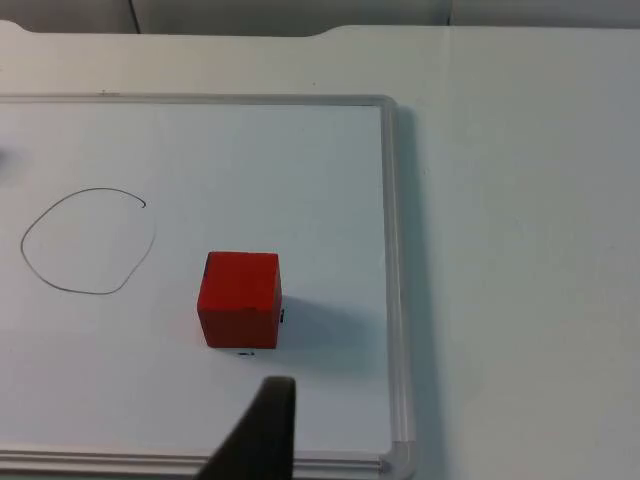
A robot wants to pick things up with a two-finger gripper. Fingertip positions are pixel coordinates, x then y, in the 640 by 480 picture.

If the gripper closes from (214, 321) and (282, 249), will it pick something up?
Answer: No

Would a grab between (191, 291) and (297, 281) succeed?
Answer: Yes

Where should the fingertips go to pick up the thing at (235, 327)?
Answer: [[192, 305], [293, 307]]

